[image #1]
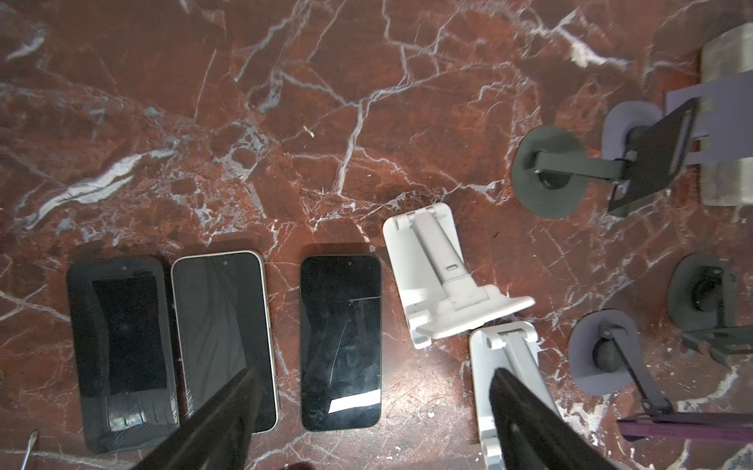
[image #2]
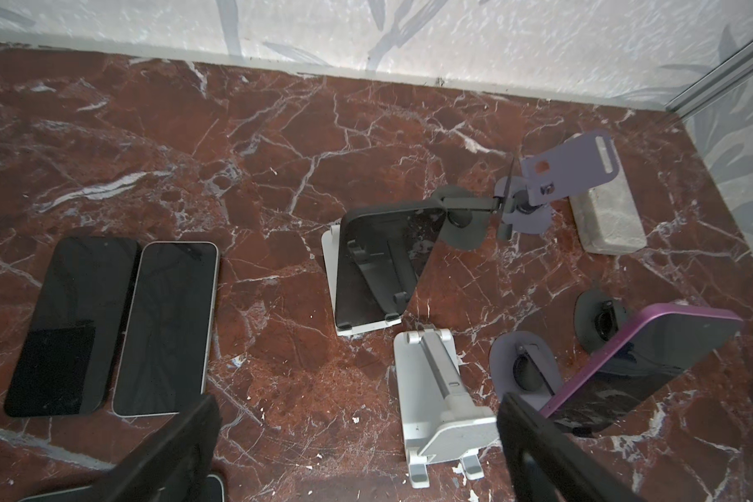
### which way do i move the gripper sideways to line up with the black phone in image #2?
left

